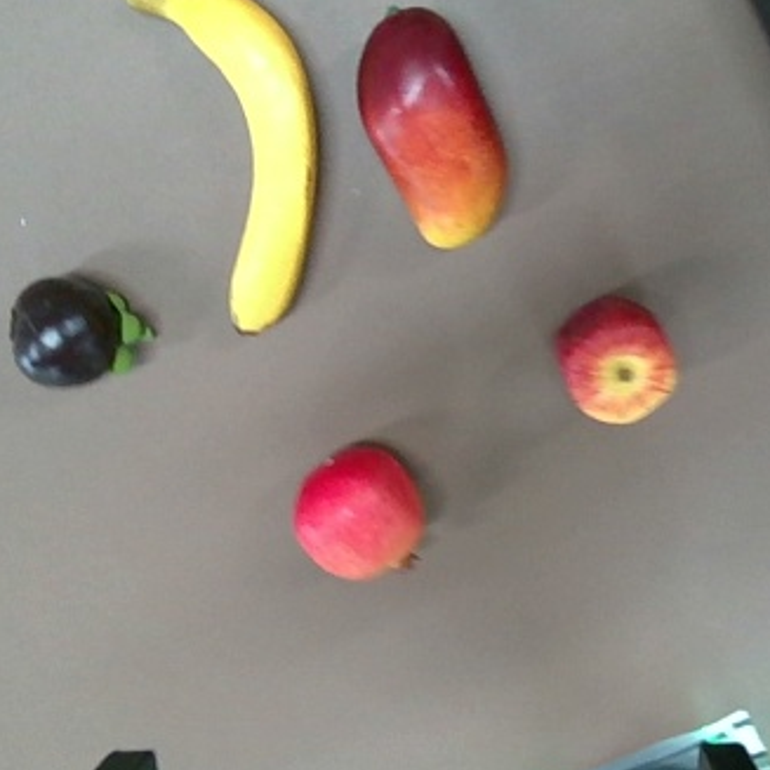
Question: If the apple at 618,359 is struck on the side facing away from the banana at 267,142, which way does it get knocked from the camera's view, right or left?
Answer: Left.

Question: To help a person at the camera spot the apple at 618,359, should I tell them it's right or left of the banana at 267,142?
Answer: Right.

